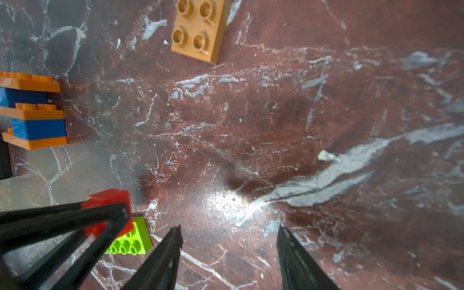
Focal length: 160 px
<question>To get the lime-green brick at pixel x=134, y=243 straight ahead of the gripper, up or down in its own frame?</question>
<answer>Down</answer>
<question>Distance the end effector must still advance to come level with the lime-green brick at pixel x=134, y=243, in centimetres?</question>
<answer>3.9 cm</answer>
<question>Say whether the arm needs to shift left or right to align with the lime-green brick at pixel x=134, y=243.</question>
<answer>Left</answer>
